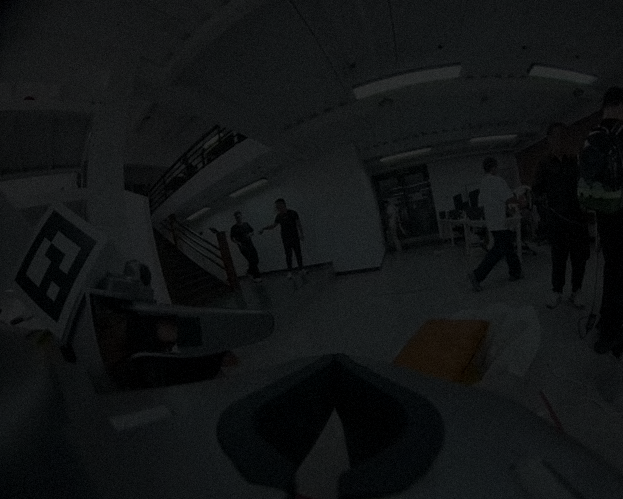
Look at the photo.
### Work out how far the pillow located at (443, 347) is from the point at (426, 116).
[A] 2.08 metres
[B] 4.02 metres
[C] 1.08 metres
[B]

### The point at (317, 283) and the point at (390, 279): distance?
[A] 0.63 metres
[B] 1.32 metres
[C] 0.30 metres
[B]

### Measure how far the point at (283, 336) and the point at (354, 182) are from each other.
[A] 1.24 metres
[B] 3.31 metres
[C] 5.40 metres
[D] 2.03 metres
[B]

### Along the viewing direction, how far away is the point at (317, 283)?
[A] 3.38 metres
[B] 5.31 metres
[A]

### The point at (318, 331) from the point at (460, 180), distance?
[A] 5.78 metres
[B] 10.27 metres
[A]

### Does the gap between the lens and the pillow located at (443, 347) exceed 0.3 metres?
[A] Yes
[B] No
[A]

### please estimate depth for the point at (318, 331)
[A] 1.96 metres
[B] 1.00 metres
[A]

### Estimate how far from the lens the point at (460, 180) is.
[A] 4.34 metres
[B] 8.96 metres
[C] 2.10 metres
[A]

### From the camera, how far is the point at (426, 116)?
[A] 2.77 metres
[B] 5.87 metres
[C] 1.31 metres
[A]

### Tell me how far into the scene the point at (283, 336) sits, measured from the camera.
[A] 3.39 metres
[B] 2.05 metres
[B]

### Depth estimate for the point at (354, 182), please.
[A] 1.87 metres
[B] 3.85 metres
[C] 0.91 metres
[B]

